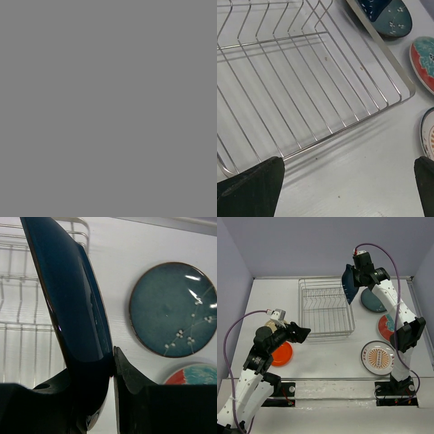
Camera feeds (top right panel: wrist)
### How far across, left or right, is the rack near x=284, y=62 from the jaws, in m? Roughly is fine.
Left: 0.13 m.

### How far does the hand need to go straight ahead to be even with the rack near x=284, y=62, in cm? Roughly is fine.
29 cm.

